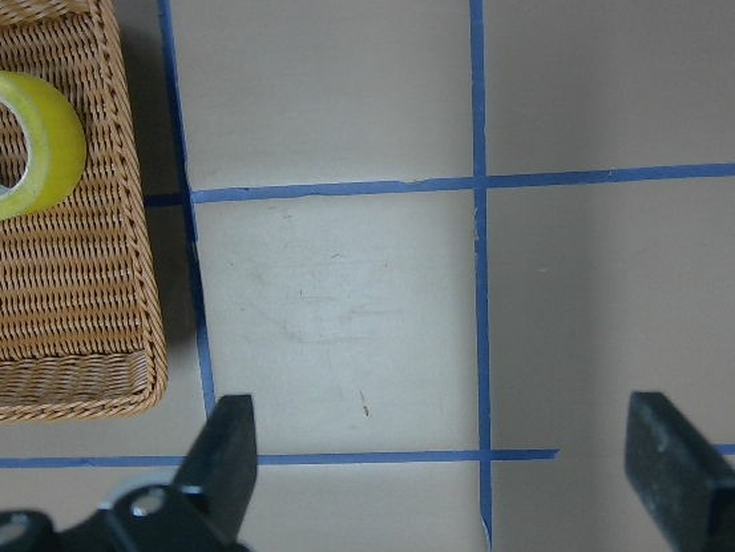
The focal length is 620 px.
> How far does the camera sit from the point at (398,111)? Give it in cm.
48.1 centimeters
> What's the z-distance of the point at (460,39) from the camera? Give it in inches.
18.2 inches
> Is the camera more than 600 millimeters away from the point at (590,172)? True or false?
false
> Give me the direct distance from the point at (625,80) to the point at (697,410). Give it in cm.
28.0 centimeters
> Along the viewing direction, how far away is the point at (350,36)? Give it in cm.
47.1 centimeters
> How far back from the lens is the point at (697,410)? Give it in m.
0.516 meters
